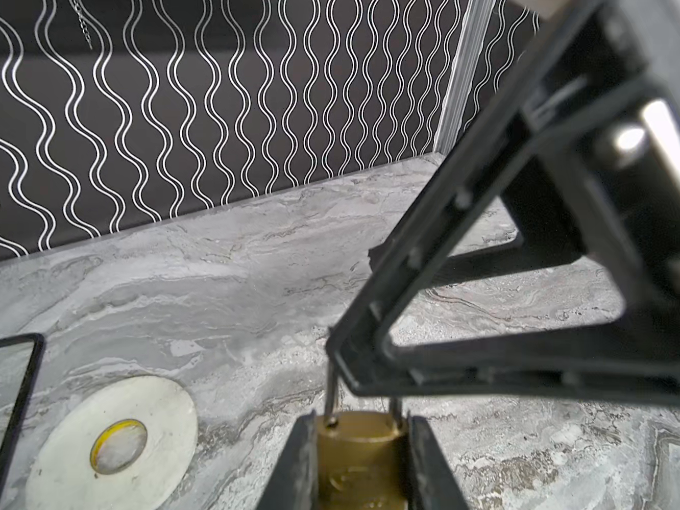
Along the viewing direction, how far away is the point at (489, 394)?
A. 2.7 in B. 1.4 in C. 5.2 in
A.
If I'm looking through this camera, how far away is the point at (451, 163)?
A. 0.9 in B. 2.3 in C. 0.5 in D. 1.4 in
B.
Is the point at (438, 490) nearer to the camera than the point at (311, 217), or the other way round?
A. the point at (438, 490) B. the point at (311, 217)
A.
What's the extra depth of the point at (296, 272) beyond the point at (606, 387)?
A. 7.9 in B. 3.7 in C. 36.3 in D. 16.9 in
D.
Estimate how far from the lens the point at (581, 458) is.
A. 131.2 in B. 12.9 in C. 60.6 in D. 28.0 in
B.
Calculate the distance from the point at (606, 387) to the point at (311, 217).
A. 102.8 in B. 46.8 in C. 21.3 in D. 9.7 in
C.
